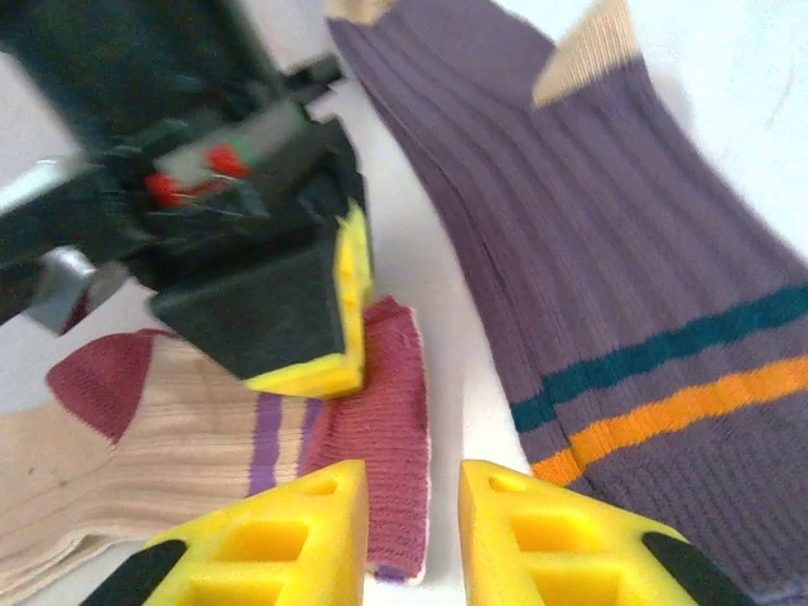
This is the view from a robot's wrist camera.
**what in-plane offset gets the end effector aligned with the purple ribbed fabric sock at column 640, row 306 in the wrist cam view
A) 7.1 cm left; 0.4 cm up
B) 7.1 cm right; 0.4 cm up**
B) 7.1 cm right; 0.4 cm up

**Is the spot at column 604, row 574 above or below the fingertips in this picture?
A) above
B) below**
B) below

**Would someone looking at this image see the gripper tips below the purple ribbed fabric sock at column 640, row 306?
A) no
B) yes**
B) yes

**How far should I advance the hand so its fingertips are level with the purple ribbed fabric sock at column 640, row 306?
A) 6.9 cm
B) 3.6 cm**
A) 6.9 cm

